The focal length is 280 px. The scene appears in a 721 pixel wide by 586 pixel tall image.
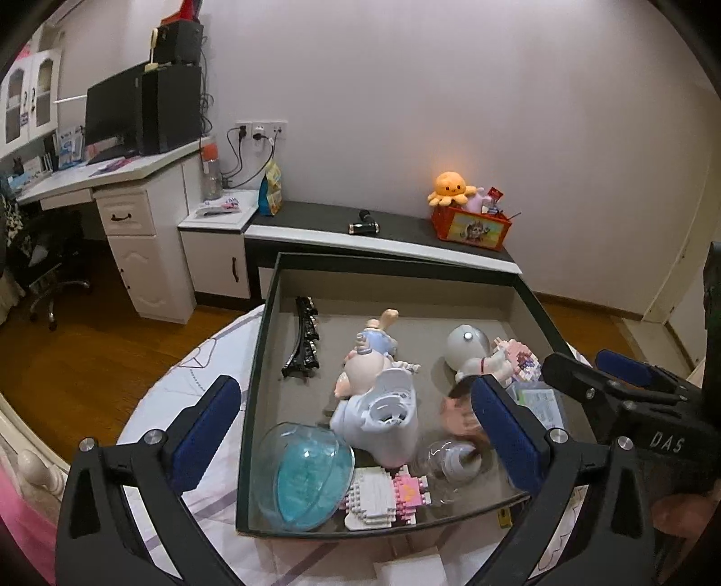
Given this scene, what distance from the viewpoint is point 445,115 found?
0.99 metres

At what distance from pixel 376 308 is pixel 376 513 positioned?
0.20 m

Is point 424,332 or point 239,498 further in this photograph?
point 424,332

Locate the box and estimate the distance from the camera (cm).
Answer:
(266, 325), 20.3 cm

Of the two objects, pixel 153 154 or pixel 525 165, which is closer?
pixel 153 154

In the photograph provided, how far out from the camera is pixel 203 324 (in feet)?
3.75

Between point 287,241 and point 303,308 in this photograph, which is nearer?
point 303,308

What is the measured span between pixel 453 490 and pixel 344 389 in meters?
0.12

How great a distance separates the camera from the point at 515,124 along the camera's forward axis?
969 mm

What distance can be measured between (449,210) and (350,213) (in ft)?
1.47

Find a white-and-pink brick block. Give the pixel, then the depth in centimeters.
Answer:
(383, 496), 13.2 centimeters

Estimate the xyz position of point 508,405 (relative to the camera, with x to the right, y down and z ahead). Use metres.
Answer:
(0.054, 0.038, 0.080)

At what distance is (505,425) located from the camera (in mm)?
76

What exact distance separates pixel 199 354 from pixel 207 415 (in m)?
0.17

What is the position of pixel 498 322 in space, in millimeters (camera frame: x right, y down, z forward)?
(178, 32, 308)

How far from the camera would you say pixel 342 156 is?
114.7cm

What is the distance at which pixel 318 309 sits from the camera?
11.10 inches

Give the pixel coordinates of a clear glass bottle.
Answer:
(450, 464)

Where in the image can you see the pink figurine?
(365, 365)

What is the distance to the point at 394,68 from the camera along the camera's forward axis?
869 mm

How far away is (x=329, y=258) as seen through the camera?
0.876 feet
